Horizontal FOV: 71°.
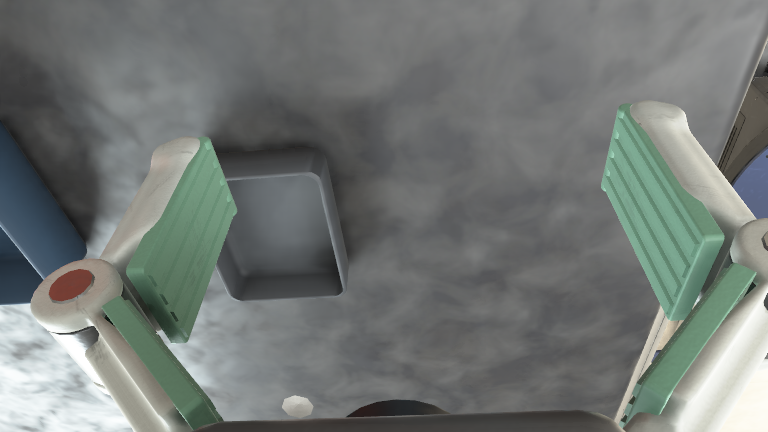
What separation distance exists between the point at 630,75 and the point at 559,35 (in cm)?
5.2

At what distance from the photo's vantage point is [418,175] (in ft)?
1.18

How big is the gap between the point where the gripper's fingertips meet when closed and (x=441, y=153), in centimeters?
21.5

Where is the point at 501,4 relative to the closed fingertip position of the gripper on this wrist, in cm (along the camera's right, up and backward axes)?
(5.5, 9.6, -14.5)

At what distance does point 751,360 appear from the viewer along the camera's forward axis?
8.1 cm

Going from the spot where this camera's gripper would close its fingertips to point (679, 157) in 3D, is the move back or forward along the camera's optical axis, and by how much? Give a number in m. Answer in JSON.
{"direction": "back", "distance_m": 0.030}

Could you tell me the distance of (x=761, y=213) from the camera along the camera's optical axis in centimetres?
102.2

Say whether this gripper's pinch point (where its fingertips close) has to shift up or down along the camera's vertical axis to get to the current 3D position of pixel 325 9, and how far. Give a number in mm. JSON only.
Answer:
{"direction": "up", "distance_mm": 95}

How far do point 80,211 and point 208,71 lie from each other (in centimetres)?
16.1

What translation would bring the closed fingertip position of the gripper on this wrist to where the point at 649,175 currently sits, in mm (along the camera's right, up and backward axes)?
(47, -6, 27)

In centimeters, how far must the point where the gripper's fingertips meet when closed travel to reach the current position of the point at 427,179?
22.7

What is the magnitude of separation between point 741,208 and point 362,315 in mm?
389

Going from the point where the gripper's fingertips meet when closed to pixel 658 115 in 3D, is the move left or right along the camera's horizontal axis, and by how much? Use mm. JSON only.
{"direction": "right", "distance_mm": 52}

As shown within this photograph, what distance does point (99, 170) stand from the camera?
0.36 metres

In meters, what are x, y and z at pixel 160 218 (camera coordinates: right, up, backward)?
(-0.046, -0.001, -0.109)

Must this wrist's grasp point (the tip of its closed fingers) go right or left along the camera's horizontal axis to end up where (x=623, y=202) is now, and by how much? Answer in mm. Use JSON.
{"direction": "right", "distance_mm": 49}

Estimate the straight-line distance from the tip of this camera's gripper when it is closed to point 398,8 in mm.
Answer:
176

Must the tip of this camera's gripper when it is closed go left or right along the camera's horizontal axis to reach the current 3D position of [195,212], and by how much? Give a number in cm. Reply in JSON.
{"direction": "left", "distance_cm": 5.0}

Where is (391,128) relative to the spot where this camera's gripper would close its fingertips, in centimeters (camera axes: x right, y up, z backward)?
(-0.2, 4.0, -19.9)

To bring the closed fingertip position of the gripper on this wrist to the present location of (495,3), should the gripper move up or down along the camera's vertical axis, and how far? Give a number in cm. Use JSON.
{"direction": "up", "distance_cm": 9.7}
